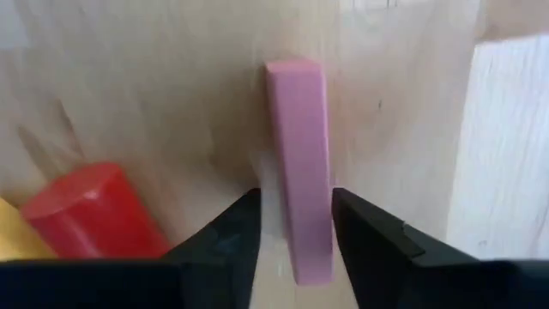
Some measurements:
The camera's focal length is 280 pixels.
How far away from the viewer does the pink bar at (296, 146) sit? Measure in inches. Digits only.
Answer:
3.2
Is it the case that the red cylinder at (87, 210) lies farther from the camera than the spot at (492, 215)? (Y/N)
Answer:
N
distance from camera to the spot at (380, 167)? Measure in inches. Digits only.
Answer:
4.2
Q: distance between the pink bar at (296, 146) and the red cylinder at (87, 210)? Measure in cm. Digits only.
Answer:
6.3
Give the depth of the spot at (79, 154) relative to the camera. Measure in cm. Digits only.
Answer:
9.7
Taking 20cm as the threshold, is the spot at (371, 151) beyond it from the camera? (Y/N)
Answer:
N
